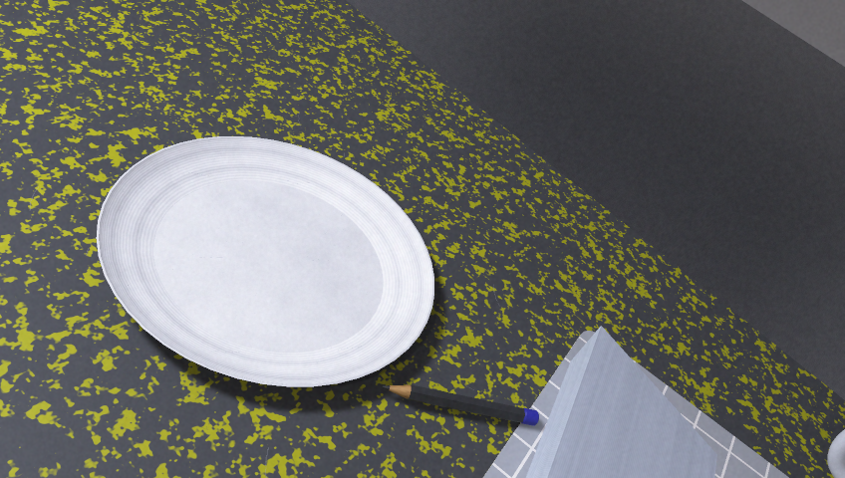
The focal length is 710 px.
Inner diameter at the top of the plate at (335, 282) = 19.2 cm
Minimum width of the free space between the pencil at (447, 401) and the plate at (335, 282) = 1.0 cm
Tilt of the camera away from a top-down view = 51°
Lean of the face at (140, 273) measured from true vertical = 70°
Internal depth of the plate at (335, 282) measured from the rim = 1.3 cm
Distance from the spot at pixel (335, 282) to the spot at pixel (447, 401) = 9.9 cm
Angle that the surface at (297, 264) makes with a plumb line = 90°
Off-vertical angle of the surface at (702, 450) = 70°
